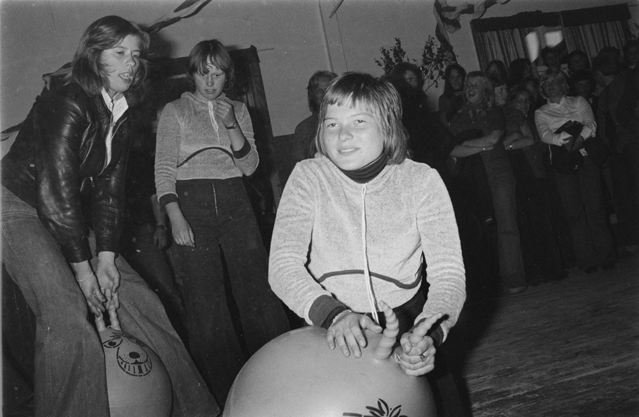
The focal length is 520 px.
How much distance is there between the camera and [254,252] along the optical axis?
255 cm

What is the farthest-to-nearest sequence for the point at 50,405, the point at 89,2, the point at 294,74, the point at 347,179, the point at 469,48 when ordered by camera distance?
1. the point at 469,48
2. the point at 294,74
3. the point at 89,2
4. the point at 50,405
5. the point at 347,179

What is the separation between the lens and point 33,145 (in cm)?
200

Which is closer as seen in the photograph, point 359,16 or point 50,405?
point 50,405

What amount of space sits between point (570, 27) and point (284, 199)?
694cm

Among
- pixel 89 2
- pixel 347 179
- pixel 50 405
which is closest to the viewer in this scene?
pixel 347 179

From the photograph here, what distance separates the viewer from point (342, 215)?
1.50 m

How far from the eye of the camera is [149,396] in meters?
1.95

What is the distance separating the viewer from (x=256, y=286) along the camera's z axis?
2549 mm

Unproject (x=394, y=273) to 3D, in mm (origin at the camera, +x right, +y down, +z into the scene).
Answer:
(216, 187, 1505)

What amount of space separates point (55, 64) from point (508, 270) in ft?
12.3

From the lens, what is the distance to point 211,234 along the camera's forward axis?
8.25ft

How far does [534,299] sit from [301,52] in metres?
3.20

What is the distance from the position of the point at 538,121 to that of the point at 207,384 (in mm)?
3704

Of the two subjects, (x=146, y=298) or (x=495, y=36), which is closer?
(x=146, y=298)

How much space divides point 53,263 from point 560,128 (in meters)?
4.18

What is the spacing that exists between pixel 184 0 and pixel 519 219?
347cm

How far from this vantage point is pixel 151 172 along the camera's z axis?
12.9 feet

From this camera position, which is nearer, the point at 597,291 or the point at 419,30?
the point at 597,291

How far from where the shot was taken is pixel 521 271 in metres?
4.14

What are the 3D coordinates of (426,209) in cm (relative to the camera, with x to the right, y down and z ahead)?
(30, 0, 148)

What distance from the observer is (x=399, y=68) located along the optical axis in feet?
13.1

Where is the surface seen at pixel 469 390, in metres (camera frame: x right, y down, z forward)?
(0.63, 0.77, 2.21)
